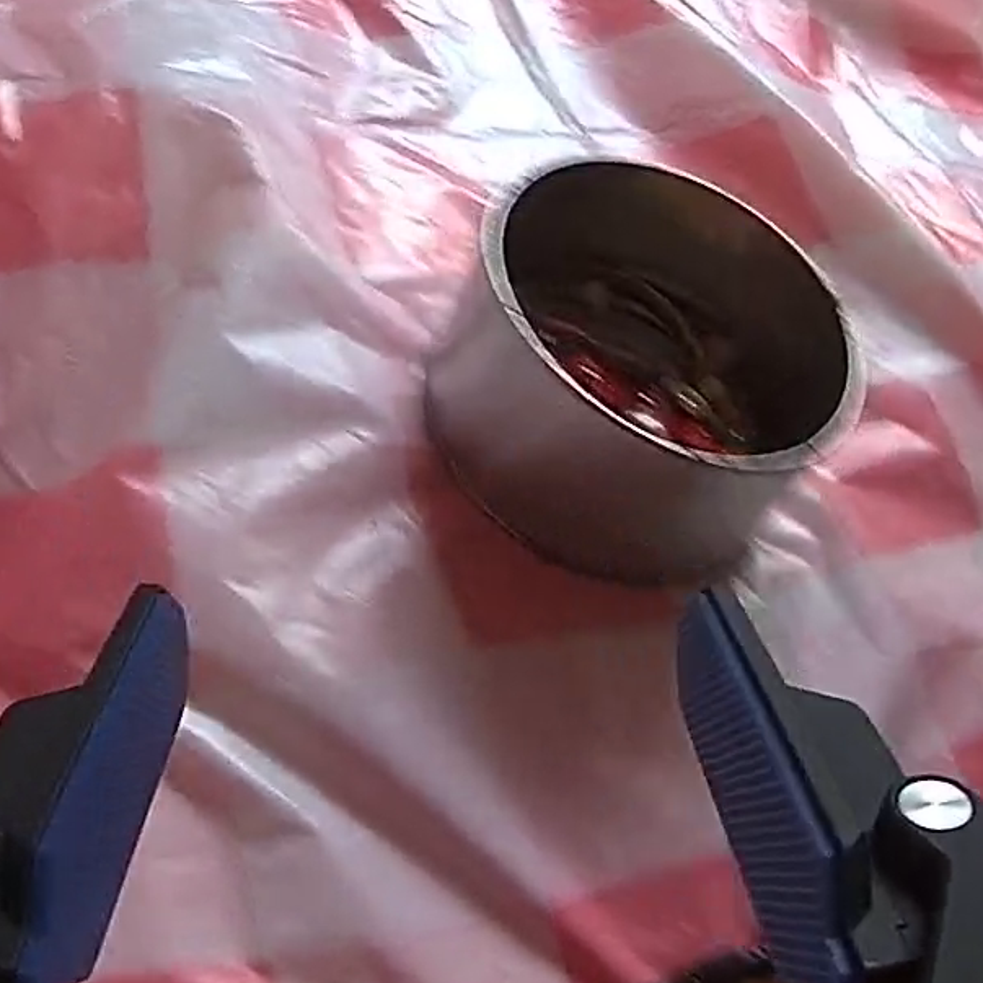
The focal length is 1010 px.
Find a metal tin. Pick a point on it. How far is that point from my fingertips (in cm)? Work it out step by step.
Where the fingertips would meet: pixel (420, 615), depth ~ 13.1 cm
Metal tin: pixel (581, 484), depth ~ 21.1 cm
Ahead = object depth - fingertip depth = 21.1 - 13.1 = 8.0 cm
Right of the fingertips ~ 3.4 cm
Down from the fingertips ~ -0.7 cm
Straight-line distance = sqrt(ahead**2 + right**2 + down**2) = sqrt(8.0**2 + 3.4**2 + (-0.7)**2) = 8.7 cm
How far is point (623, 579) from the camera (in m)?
0.228
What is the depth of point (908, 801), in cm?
7.4
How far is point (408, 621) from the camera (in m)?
0.206
